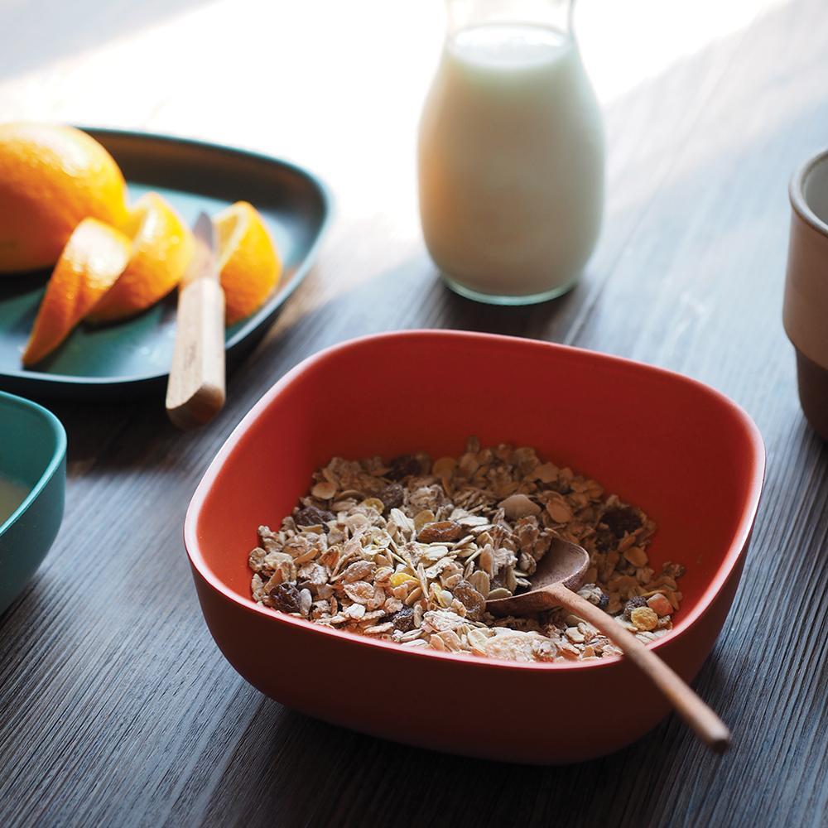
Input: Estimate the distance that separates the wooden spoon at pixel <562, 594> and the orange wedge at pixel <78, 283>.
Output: ~9.7 in
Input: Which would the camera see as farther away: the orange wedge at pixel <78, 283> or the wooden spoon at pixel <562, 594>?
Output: the orange wedge
